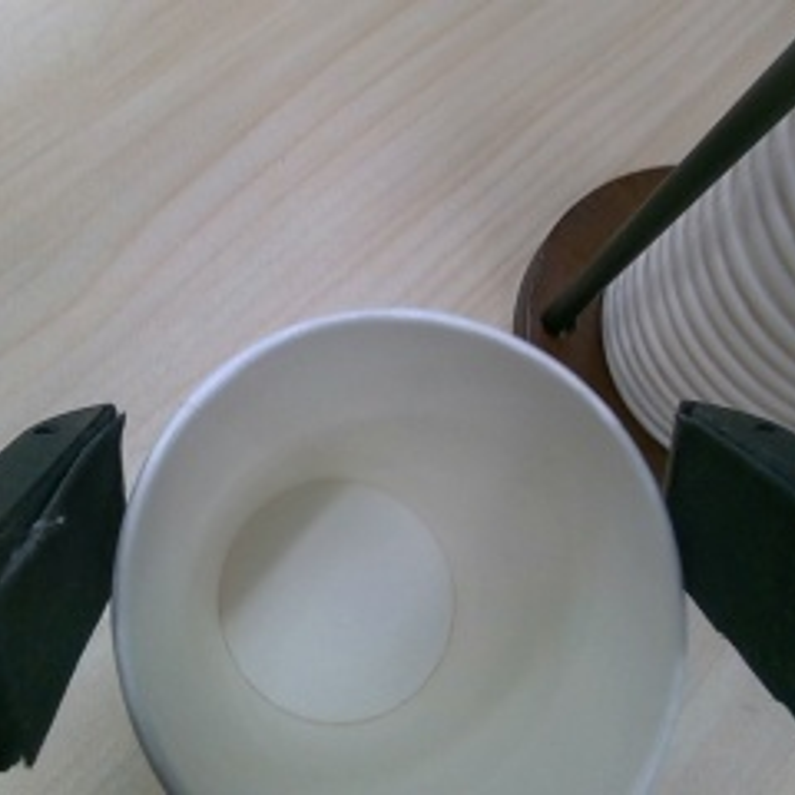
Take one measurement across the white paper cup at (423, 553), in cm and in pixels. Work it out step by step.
Actual size ~ 6.3 cm
Endpoints: (120, 553), (674, 553)
Size in pixels = 674 - 120 = 554 px
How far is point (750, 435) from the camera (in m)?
0.080
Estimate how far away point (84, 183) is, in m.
0.188
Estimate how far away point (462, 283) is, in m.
0.192
